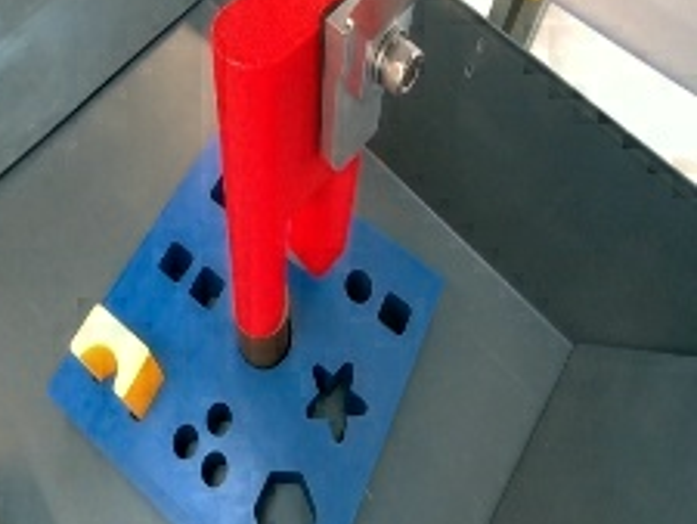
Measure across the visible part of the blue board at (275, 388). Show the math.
Physical size: about 22.5 cm
Edge pixels: (118, 283), (376, 455)
Size in pixels = sqrt((376 - 118)^2 + (455 - 283)^2) = 310 px
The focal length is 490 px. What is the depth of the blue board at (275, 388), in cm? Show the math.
Distance from the camera = focal length * physical size / size in pixels = 490 * 22.5 / 310 = 35.6 cm
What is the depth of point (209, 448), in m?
0.348
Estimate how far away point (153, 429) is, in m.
0.353
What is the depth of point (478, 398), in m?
0.414
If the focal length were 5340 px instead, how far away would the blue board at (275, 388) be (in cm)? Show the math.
Distance from the camera = focal length * physical size / size in pixels = 5340 * 22.5 / 310 = 387.6 cm
